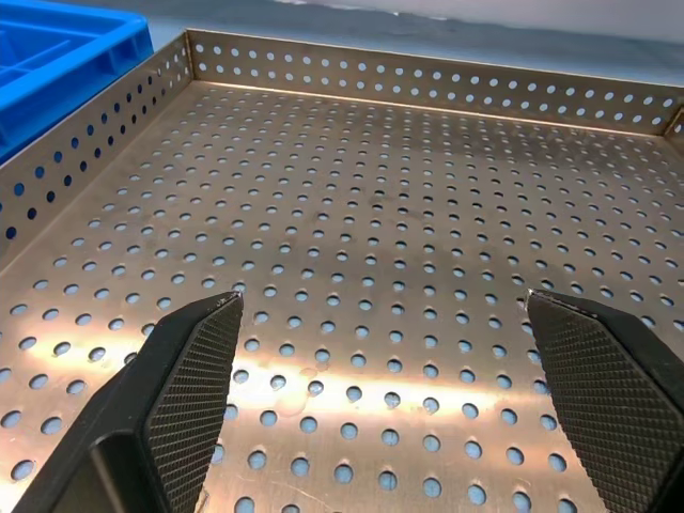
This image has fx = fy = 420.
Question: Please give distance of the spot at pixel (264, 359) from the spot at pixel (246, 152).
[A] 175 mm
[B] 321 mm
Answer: [A] 175 mm

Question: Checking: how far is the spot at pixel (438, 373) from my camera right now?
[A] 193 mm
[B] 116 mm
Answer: [A] 193 mm

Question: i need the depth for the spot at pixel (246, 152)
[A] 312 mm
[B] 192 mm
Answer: [A] 312 mm

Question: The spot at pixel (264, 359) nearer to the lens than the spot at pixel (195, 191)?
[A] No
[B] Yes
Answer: [B] Yes

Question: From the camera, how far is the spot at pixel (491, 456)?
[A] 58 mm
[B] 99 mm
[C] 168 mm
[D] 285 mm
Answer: [C] 168 mm

